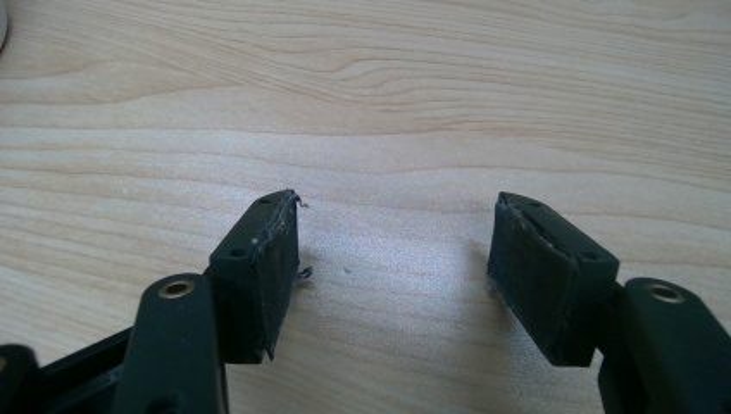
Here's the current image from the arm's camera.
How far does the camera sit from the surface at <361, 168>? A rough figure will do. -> That's 5 in.
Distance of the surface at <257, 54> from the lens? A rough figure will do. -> I'd estimate 6 in.
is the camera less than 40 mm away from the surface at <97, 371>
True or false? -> false
